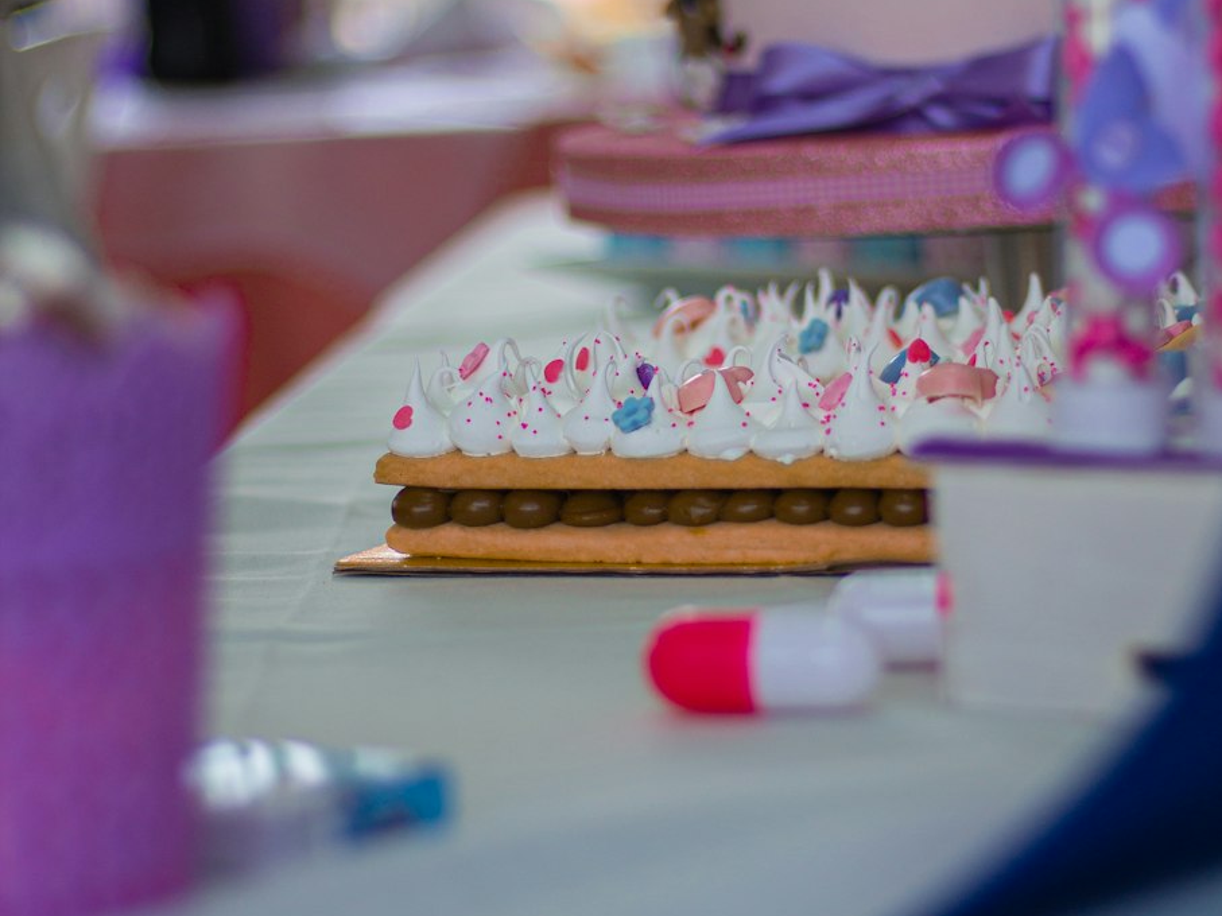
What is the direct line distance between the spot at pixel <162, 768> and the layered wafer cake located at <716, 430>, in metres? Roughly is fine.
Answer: 0.27 meters
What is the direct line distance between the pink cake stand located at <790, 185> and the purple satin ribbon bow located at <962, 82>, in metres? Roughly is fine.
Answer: 0.08 meters
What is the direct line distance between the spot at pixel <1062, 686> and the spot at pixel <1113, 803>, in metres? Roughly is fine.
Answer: 0.12 meters
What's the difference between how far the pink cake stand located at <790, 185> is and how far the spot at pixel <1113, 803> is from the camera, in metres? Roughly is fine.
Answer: 0.61 meters
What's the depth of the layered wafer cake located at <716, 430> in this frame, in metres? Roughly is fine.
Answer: 1.09 meters
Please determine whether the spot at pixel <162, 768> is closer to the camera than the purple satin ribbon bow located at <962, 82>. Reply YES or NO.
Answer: YES
